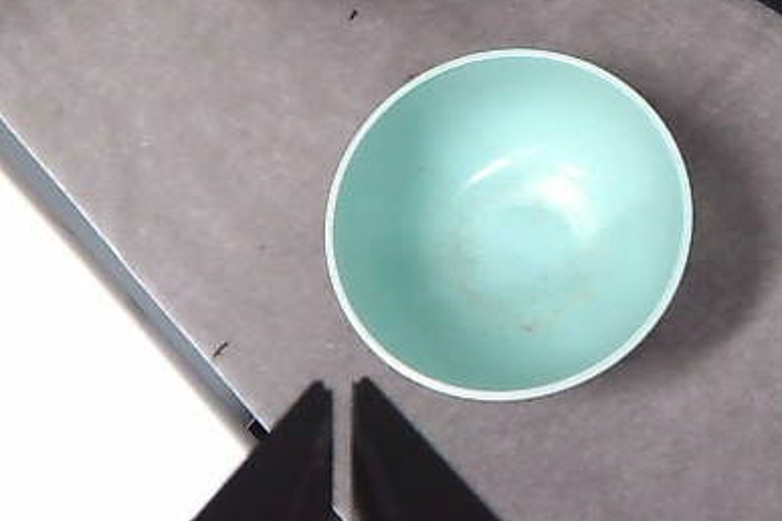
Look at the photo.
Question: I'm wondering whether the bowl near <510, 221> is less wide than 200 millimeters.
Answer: Yep.

